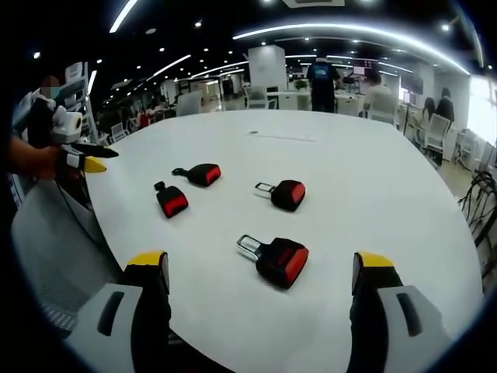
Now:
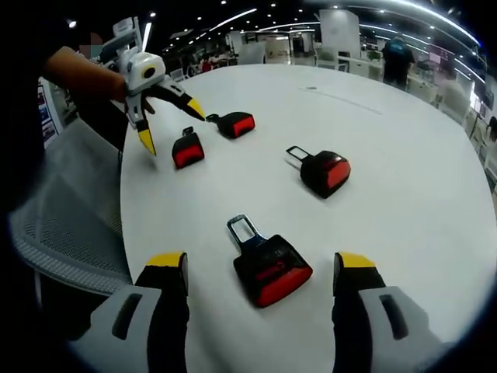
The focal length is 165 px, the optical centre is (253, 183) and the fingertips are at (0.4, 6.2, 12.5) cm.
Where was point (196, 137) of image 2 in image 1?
[176, 189]
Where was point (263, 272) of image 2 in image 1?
[281, 258]
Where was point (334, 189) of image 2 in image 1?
[298, 204]
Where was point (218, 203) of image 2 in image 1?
[219, 235]
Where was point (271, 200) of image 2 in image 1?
[257, 222]
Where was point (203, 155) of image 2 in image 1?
[187, 203]
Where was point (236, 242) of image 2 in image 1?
[250, 252]
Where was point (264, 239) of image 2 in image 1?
[268, 244]
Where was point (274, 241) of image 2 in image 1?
[277, 241]
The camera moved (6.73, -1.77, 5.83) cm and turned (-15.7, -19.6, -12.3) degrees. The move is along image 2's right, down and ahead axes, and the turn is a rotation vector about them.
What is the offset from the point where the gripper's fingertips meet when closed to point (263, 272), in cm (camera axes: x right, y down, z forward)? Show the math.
Match in image 1: (281, 258)
Lens distortion: significant, but it mostly cancels in the depth
Corrected for the turn = (281, 258) rotated by (15.7, 19.6, 12.3) degrees = (326, 223)
Parallax in x = 326 − 263 = 63 px
Pixels from centre = 326 − 253 = 73 px
Depth = (focal length × move right − pixels from centre × move ahead) ÷ parallax = (165 × 6.73 − 73 × 5.83) ÷ 63 = (1110.45 − 425.59) ÷ 63 = 684.86 ÷ 63 = 10.9 cm
Right of the camera ≈ 0.7 cm
Down from the camera ≈ 6.6 cm
From the fingertips = (right, down, depth) − fingertips = (0.7, 6.6, 10.9) − (0.4, 6.2, 12.5) = (0.3, 0.4, -1.6) cm
Between the fingers? yes
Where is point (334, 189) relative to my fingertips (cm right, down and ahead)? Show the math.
Match in image 1: (298, 204)
Lens distortion: too large to triangulate
Depth by eye ≈ 17.5 cm
Right of the camera ≈ 9.3 cm
Down from the camera ≈ 0.7 cm
From the fingertips = (right, down, depth) − fingertips = (9.3, 0.7, 17.5) − (0.4, 6.2, 12.5) = (8.9, -5.5, 5.0) cm
Between the fingers? no
